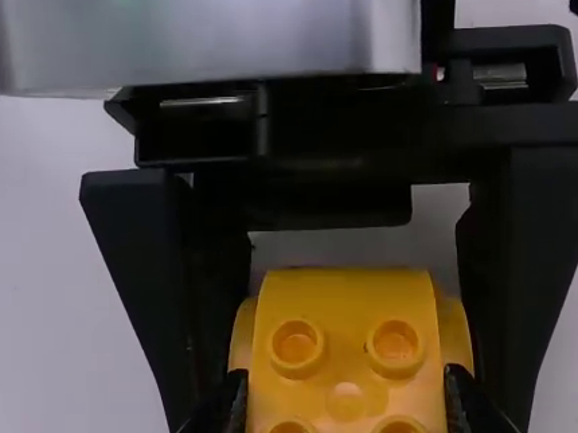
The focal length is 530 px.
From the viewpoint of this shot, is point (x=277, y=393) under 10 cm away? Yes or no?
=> Yes
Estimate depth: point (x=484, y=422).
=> 7.0 cm
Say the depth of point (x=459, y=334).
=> 9.9 cm
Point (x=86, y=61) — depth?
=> 7.0 cm
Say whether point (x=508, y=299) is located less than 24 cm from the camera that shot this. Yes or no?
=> Yes
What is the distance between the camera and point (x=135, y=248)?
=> 11.0 cm
